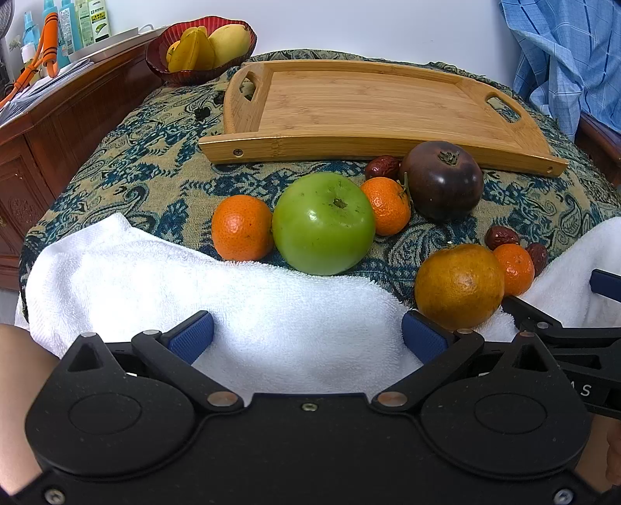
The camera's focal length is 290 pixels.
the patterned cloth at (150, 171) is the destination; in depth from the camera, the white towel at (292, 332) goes farther
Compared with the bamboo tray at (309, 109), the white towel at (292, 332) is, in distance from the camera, closer.
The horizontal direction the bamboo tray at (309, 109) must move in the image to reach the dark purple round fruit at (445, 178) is right.
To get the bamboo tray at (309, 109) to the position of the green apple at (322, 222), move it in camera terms 6 millimeters right, 135 millimeters down and 147 millimeters back.
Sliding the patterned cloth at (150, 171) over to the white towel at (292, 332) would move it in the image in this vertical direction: down.
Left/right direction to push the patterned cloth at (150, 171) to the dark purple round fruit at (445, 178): right.
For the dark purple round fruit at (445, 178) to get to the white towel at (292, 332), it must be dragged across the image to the left.
